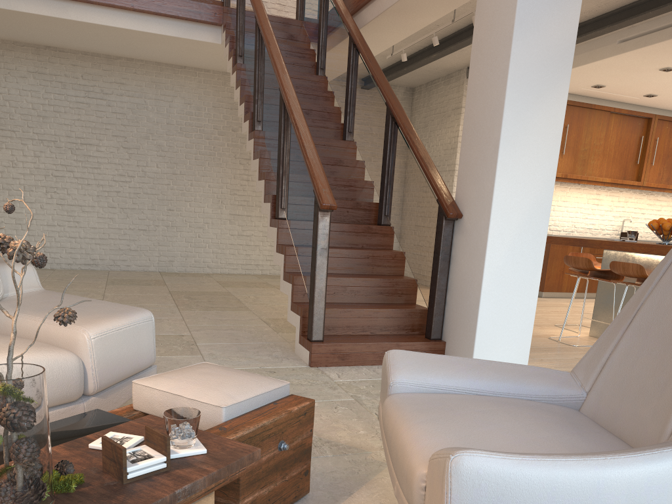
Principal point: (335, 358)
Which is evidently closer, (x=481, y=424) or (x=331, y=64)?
(x=481, y=424)

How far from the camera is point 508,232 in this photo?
3608 millimetres

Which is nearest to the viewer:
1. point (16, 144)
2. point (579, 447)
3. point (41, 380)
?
point (41, 380)

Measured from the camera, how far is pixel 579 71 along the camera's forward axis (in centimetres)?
677

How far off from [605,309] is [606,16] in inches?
113

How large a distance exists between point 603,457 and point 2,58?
8702mm

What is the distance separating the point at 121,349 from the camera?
2381 millimetres

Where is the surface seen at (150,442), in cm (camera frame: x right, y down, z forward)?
(-43, 20, 134)

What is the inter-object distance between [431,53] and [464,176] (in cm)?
403

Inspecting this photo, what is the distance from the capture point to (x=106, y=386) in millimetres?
2360

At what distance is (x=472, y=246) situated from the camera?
373 centimetres

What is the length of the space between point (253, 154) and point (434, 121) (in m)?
4.31

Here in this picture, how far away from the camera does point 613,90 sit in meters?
7.53

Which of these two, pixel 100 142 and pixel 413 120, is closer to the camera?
pixel 100 142

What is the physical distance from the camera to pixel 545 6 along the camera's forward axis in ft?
10.9

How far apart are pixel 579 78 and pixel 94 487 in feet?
25.5

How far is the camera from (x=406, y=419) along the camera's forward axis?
164cm

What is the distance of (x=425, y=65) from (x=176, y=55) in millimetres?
3304

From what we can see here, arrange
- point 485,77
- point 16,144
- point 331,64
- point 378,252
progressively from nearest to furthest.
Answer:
point 485,77 < point 378,252 < point 331,64 < point 16,144

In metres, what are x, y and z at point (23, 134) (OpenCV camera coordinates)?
(-4.11, -2.95, 7.53)

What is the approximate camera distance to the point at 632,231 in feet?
16.8

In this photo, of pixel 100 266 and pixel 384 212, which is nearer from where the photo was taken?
pixel 384 212

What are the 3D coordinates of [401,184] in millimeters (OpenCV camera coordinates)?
(518, -1384, 4535)
